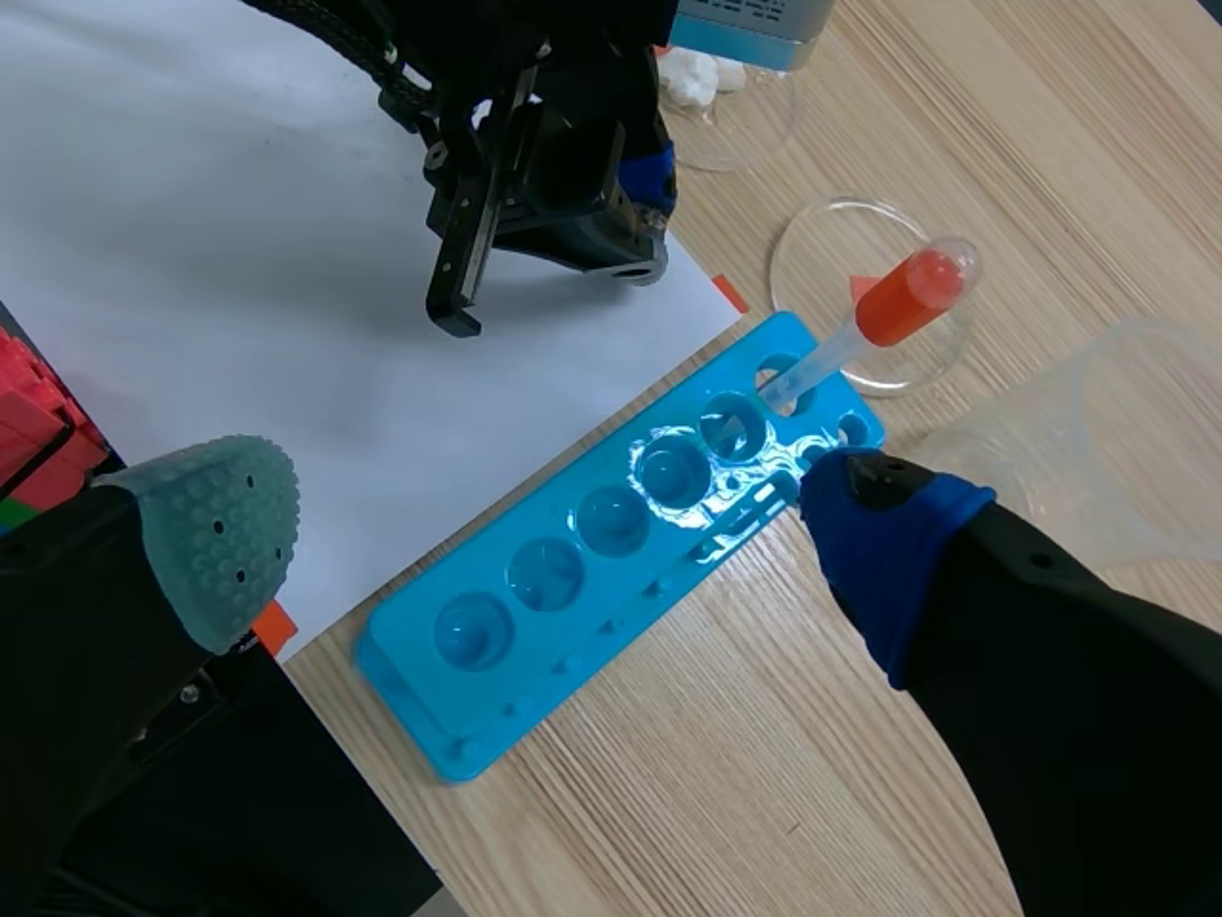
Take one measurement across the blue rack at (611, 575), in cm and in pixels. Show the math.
Physical size ≈ 5.8 cm
Edges: (559, 472), (668, 610)
Size in the image = √((668 - 559)² + (610 - 472)²) = 176 px
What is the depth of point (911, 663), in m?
0.101
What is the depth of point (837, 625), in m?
0.283
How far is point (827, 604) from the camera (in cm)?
28.4
